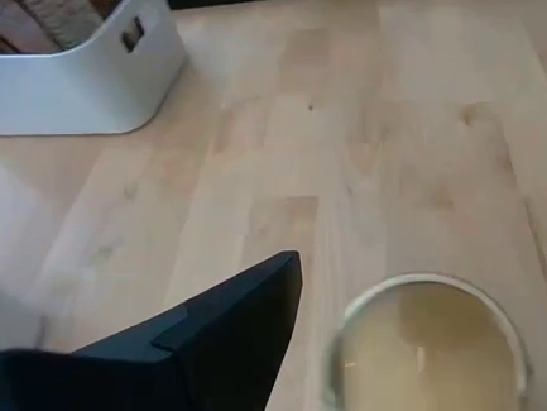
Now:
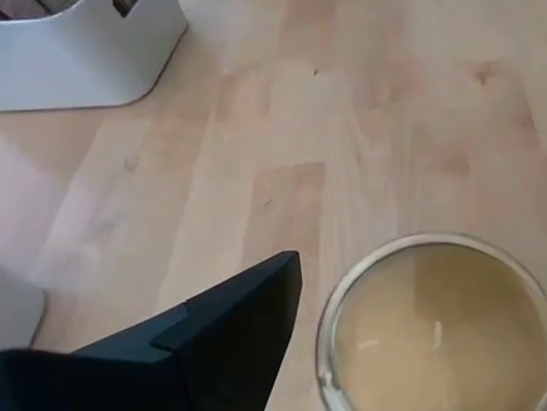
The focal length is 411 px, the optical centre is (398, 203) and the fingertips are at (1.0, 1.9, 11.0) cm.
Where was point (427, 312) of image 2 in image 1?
[414, 341]
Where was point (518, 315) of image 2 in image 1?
[490, 345]
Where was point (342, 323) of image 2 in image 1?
[346, 352]
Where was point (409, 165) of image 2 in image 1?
[397, 199]
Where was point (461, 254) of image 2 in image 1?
[445, 292]
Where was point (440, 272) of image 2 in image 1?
[426, 307]
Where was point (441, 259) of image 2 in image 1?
[428, 296]
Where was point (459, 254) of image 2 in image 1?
[443, 291]
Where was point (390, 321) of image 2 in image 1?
[383, 348]
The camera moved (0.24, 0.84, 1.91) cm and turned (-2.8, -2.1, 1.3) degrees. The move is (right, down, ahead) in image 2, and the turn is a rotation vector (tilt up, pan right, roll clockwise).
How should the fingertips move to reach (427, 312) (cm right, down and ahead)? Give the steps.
Match in image 1: (414, 341)
Lens distortion: small
Without the rotation = (414, 341) rotated by (2.8, 2.1, -1.3) degrees = (432, 319)
Disparity in y = 319 - 312 = 7 px, too small to triangulate
Depth ≈ 9.9 cm
Right of the camera = (x - centre x) × depth / focal length = (427 - 398) × 9.9 / 411 = 0.7 cm
Down from the camera = (y - centre y) × depth / focal length = (312 - 203) × 9.9 / 411 = 2.6 cm
Offset = (right, down, depth) - fingertips = (0.7, 2.6, 9.9) - (1.0, 1.9, 11.0) = (-0.3, 0.7, -1.1) cm
Would closing now pinch that exact spot? yes
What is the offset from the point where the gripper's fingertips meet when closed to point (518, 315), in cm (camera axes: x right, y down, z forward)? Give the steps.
Match in image 1: (490, 345)
Lens distortion: small
Without the rotation = (490, 345) rotated by (2.8, 2.1, -1.3) degrees = (507, 322)
Disparity in x = 507 - 518 = -11 px
Pixels from centre = 507 - 398 = 109 px
Depth = (focal length × move right - pixels from centre × move ahead) / disparity = (411 × 0.24 - 109 × 1.91) / (-11) = (98.64 - 208.19) / (-11) = -109.55 / (-11) = 10.0 cm
Right of the camera = (x - centre x) × depth / focal length = (518 - 398) × 10.0 / 411 = 2.9 cm
Down from the camera = (y - centre y) × depth / focal length = (315 - 203) × 10.0 / 411 = 2.7 cm
Offset = (right, down, depth) - fingertips = (2.9, 2.7, 10.0) - (1.0, 1.9, 11.0) = (1.9, 0.8, -1.0) cm
Would closing now pinch that exact spot? yes
